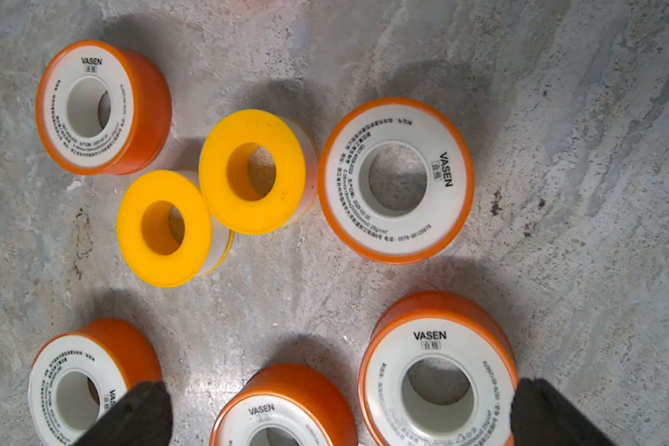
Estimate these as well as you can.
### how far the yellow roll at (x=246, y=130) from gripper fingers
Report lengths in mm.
Close to 135 mm.

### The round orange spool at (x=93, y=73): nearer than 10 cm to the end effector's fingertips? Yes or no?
no

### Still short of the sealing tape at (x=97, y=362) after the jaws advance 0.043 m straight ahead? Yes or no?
yes

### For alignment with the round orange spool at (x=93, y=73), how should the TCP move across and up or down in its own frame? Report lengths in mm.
Move 132 mm left and 27 mm up.

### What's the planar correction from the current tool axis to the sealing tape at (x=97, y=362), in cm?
Move 13.1 cm left and 10.6 cm down.

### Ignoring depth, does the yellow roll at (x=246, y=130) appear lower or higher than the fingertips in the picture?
The yellow roll at (x=246, y=130) is higher in the picture.

